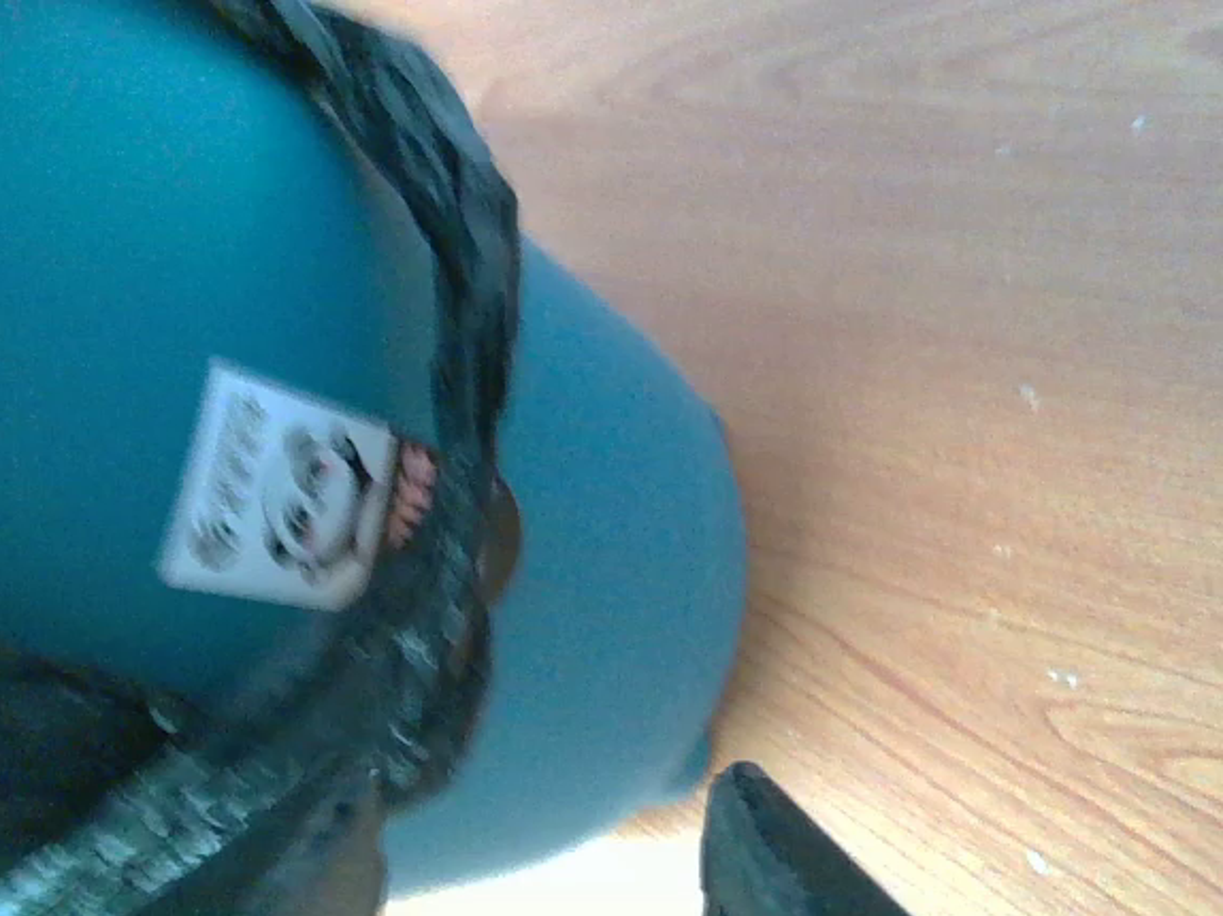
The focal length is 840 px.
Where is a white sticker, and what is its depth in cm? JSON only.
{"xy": [275, 491], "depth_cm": 12.5}
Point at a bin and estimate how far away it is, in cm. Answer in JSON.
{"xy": [52, 320], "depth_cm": 10.6}
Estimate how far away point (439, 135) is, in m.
0.135
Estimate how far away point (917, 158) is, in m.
0.284
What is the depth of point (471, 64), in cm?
47.9
